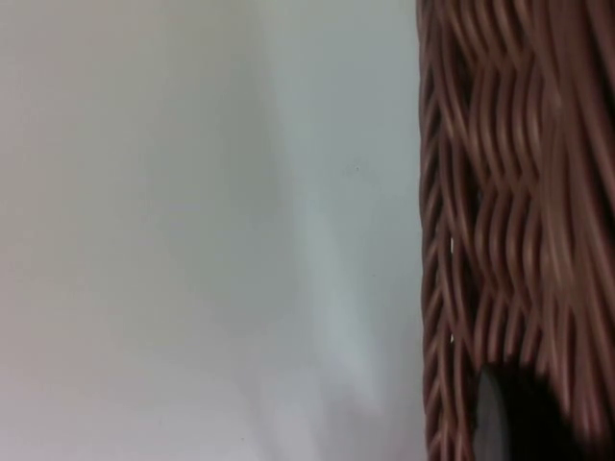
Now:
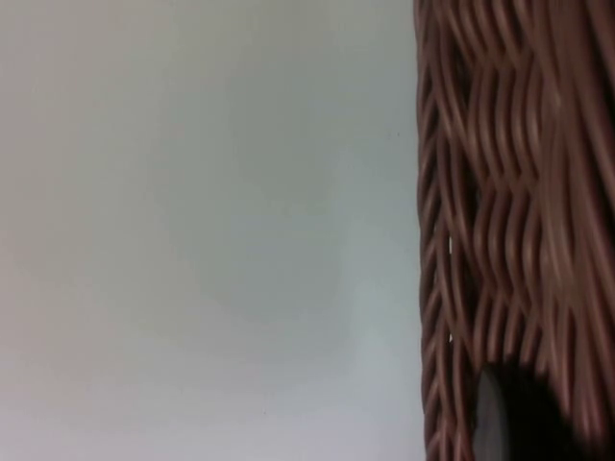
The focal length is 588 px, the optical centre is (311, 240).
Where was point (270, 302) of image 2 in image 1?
[242, 330]
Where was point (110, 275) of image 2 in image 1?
[88, 312]
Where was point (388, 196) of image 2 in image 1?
[351, 225]
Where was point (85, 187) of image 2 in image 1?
[61, 231]
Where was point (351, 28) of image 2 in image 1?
[307, 72]
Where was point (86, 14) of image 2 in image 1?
[57, 73]
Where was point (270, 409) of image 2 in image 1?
[247, 434]
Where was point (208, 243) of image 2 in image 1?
[180, 277]
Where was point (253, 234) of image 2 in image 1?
[223, 267]
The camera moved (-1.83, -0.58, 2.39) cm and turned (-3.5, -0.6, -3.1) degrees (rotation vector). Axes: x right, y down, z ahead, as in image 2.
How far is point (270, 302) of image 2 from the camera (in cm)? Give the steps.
Match in image 1: (242, 330)
Lens distortion: small
With the camera's turn undone = (242, 330) rotated by (3.5, 0.6, 3.1) degrees = (245, 290)
Parallax in x = 245 - 270 = -25 px
Pixels from centre = 245 - 311 = -66 px
Depth = (focal length * move right - pixels from centre * move ahead) / parallax = (588 * (-1.83) - (-66) * 2.39) / (-25) = (-1076.04 - (-157.74)) / (-25) = -918.3 / (-25) = 36.7 cm
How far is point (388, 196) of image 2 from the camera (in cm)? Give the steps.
Match in image 1: (351, 225)
Lens distortion: small
With the camera's turn undone = (351, 225) rotated by (3.5, 0.6, 3.1) degrees = (359, 191)
Parallax in x = 359 - 388 = -29 px
Pixels from centre = 359 - 311 = 48 px
Depth = (focal length * move right - pixels from centre * move ahead) / parallax = (588 * (-1.83) - 48 * 2.39) / (-29) = (-1076.04 - 114.72) / (-29) = -1190.76 / (-29) = 41.1 cm
